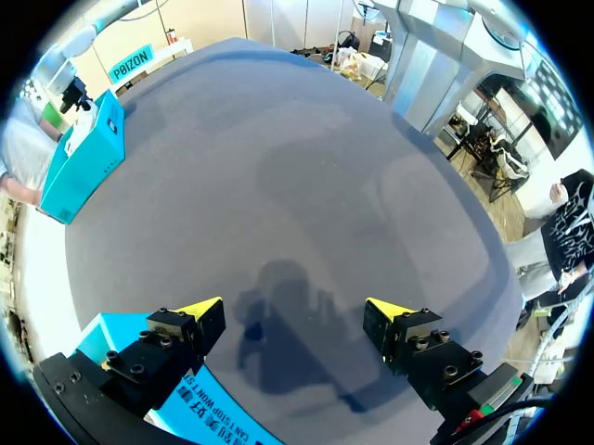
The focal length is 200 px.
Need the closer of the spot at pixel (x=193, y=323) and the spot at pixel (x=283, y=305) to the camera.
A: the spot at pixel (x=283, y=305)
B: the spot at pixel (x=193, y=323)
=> B
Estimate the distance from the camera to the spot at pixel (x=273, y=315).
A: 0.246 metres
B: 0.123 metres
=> A
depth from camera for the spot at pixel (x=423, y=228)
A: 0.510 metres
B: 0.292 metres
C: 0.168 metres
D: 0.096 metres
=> B
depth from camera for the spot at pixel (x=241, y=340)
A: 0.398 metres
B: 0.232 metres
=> B
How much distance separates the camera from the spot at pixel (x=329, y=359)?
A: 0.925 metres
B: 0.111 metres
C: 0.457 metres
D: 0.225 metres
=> D
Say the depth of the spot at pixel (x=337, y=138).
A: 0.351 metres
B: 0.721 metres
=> A
